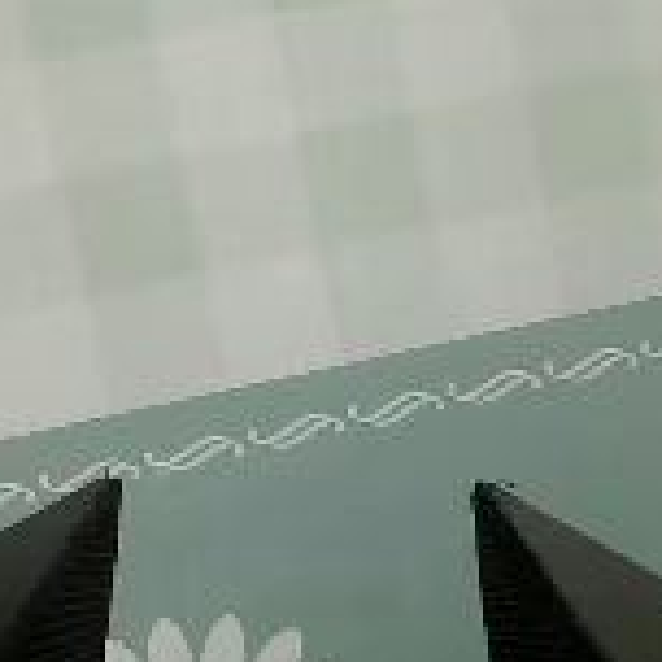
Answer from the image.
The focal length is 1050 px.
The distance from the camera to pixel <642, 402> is 355 mm.
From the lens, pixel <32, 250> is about 338 mm away.
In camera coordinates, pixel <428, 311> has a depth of 350 mm.
